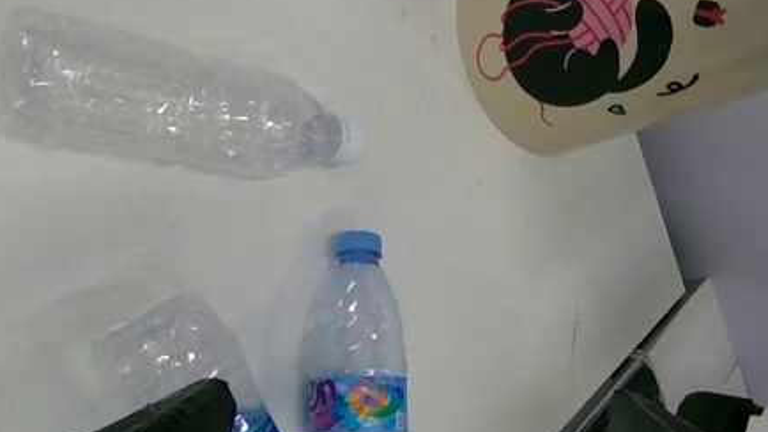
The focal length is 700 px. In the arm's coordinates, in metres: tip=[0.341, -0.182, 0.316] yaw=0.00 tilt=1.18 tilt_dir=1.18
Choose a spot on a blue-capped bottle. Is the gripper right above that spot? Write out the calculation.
Blue-capped bottle: at (356, 339)
Going straight down, the gripper lands at: (51, 409)
Offset right in the image ≈ 0.165 m
Offset up in the image ≈ 0.049 m
Image right, in the arm's axes = (cos(yaw), sin(yaw)) = (cos(0.00), sin(0.00)) = (1.000, 0.000)
Image up, in the arm's axes = (-sin(yaw), cos(yaw)) = (0.000, 1.000)
Move = offset right · image right + offset up · image up = 0.165 · (1.000, 0.000) + 0.049 · (0.000, 1.000) = (0.165, 0.049) m
Target = tip + move = (0.341, -0.182) + (0.165, 0.049) = (0.506, -0.133) m
Length of the move = √(0.165² + 0.049²) = 0.172 m
Lined up (within 0.02 m)? 0.172 ≥ 0.02, so no
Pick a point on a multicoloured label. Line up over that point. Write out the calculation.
Multicoloured label: at (347, 402)
Going straight down, the gripper lands at: (51, 409)
Offset right in the image ≈ 0.155 m
Offset up in the image ≈ 0.008 m
Image right, in the arm's axes = (cos(yaw), sin(yaw)) = (cos(0.00), sin(0.00)) = (1.000, 0.000)
Image up, in the arm's axes = (-sin(yaw), cos(yaw)) = (0.000, 1.000)
Move = offset right · image right + offset up · image up = 0.155 · (1.000, 0.000) + 0.008 · (0.000, 1.000) = (0.155, 0.008) m
Target = tip + move = (0.341, -0.182) + (0.155, 0.008) = (0.496, -0.174) m
Length of the move = √(0.155² + 0.008²) = 0.155 m
Lined up before the move (within 0.02 m)? 0.155 ≥ 0.02, so no
